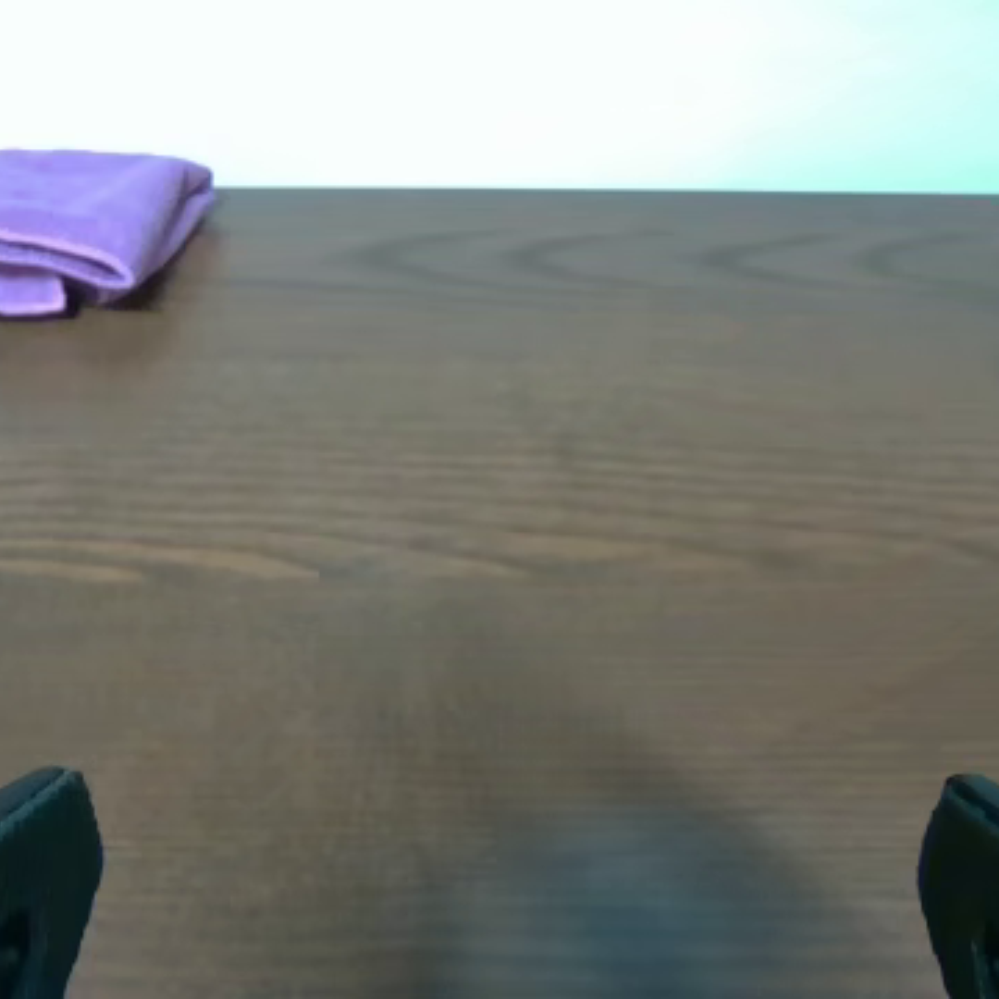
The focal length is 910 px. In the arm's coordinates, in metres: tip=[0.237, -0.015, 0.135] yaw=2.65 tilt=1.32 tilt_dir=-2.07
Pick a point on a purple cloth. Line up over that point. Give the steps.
Purple cloth: at (62, 223)
Spot straight below the gripper: below the image
Error right in the image ≈ -0.212 m
Error up in the image ≈ 0.370 m
Image right, in the arm's axes = (cos(yaw), sin(yaw)) = (cos(2.65), sin(2.65)) = (-0.882, 0.472)
Image up, in the arm's axes = (-sin(yaw), cos(yaw)) = (-0.472, -0.882)
Move = error right × image right + error up × image up = -0.212 × (-0.882, 0.472) + 0.370 × (-0.472, -0.882) = (0.012, -0.426) m
New position = tip + move = (0.237, -0.015) + (0.012, -0.426) = (0.249, -0.441) m
Length of the move = √(0.012² + (-0.426)²) = 0.426 m
Lined up already (within 0.02 m)? 0.426 ≥ 0.02, so no
